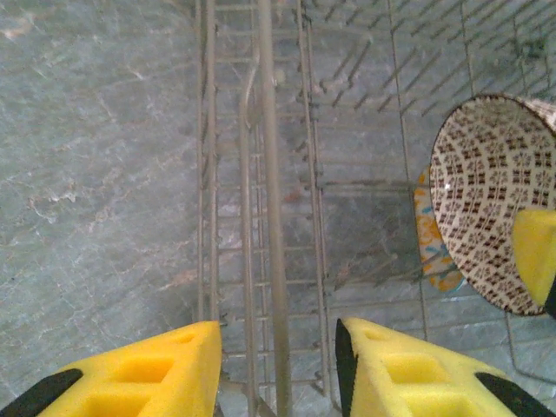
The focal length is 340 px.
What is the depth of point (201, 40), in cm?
37.0
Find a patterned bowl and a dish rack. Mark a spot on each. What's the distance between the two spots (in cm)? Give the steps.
Patterned bowl: pixel (493, 161), depth ~ 19.8 cm
Dish rack: pixel (327, 95), depth ~ 40.3 cm
Difference in the image plane ~ 12.4 cm
Depth difference = 40.3 - 19.8 = 20.5 cm
Straight-line distance = sqrt(difference in the image plane**2 + depth difference**2) = sqrt(12.4**2 + 20.5**2) = 24.0 cm
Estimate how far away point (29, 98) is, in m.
0.31
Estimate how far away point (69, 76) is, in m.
0.33
